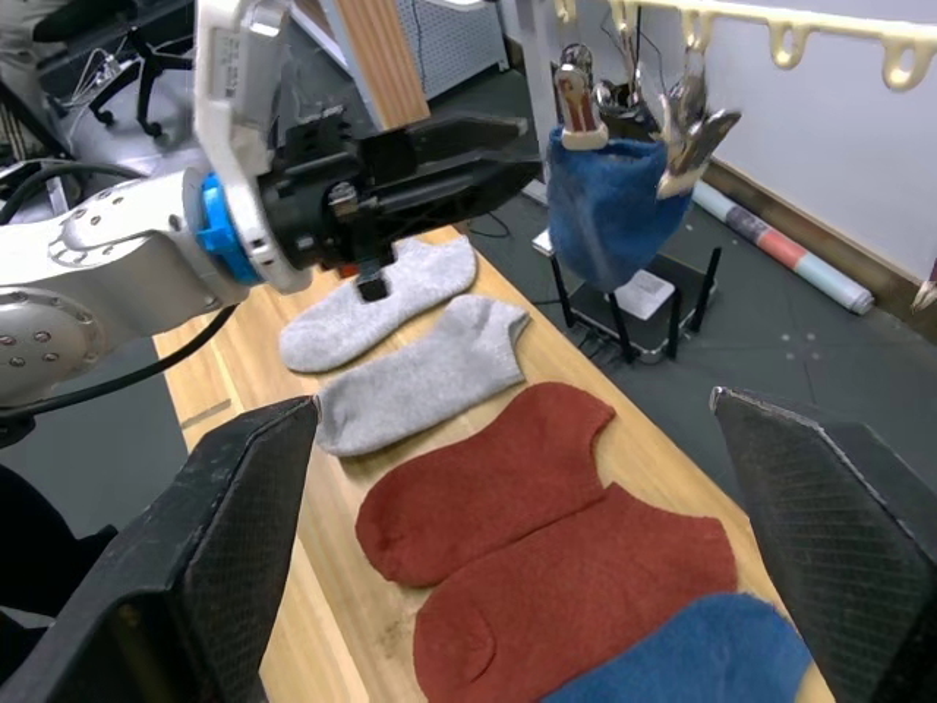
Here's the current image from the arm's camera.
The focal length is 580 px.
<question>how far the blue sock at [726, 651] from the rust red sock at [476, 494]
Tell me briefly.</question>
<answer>About 170 millimeters.</answer>
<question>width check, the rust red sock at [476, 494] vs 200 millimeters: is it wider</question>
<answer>no</answer>
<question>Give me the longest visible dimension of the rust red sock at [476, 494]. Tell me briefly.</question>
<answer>I'd put the rust red sock at [476, 494] at 190 millimeters.</answer>
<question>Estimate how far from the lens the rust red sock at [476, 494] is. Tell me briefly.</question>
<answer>Looks like 388 millimeters.</answer>
